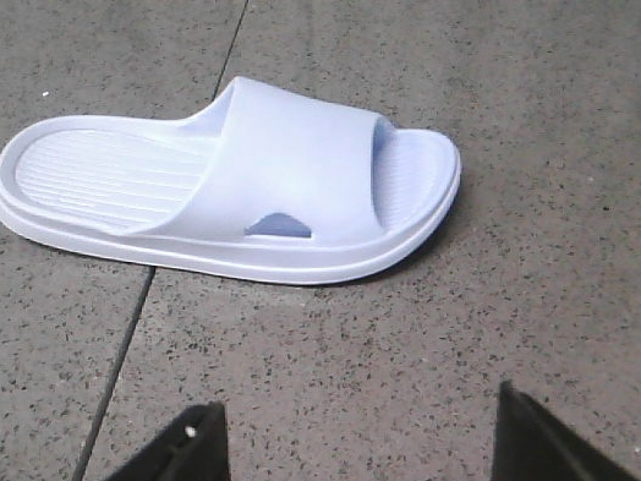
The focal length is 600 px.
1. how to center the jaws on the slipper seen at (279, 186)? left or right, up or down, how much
Left by 3.6 centimeters / up by 1.3 centimeters
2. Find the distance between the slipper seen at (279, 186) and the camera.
28.0 centimeters
